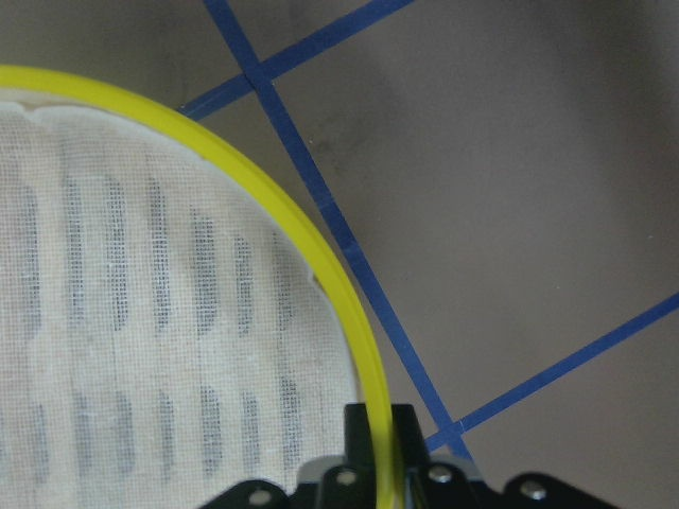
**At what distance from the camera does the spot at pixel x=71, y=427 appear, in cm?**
17.8

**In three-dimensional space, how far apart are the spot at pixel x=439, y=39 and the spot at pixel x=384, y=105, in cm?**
4.4

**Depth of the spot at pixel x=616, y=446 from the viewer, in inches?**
12.9

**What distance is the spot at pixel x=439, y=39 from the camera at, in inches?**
10.1

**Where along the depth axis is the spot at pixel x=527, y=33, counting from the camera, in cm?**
26.2

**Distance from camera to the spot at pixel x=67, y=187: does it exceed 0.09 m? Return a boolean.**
True

